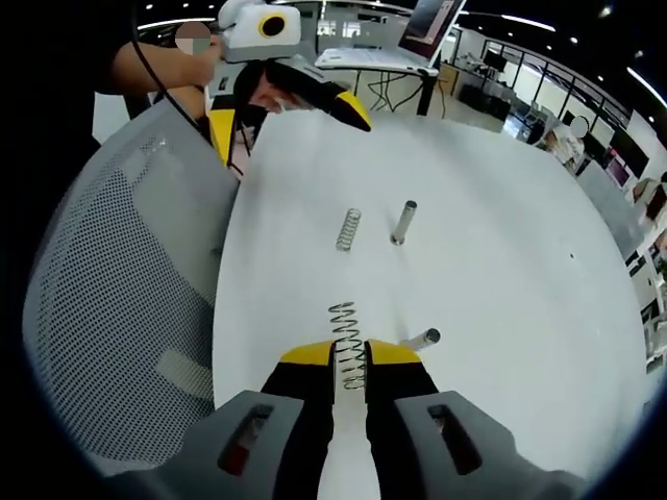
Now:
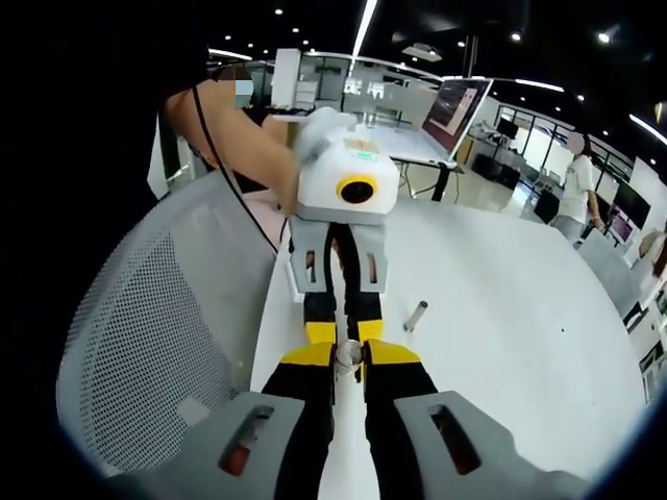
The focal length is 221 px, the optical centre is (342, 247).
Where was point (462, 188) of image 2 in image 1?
[450, 117]
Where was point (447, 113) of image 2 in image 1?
[424, 26]
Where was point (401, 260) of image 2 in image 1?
[384, 169]
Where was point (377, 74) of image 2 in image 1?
[352, 13]
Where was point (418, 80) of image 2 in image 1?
[396, 16]
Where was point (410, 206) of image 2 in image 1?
[392, 119]
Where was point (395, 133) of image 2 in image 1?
[368, 52]
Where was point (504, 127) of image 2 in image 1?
[492, 59]
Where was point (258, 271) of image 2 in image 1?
[221, 199]
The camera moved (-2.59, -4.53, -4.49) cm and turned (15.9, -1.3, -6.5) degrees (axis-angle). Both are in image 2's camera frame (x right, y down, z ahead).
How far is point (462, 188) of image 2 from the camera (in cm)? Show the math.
In image 1: (450, 117)
Lens distortion: too large to triangulate
Depth by eye ~ 323.2 cm
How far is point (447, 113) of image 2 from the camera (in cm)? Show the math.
In image 1: (424, 26)
Lens distortion: too large to triangulate
Depth by eye ~ 50.0 cm
